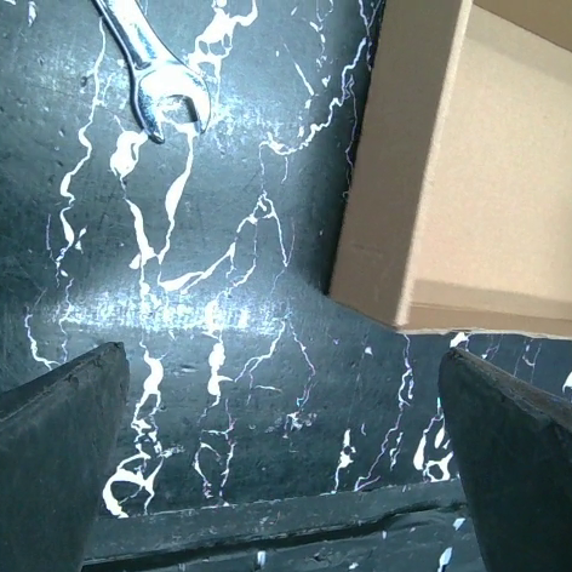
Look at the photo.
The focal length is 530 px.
What is the distance that the fingertips are from the metal wrench? (Unit: cm) Reply in plain English.
Right now, the metal wrench is 15.0 centimeters from the gripper tips.
Is the box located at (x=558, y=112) sitting left or right of the fingertips? Reply in plain English.
Measured against the claw, the box lies right.
Approach-axis distance from fingertips to the box, please. (Unit: cm) Reply in plain English.
Ignoring sideways offset, the box is ahead of the fingertips along the gripper's pointing direction by 23.4 centimeters.
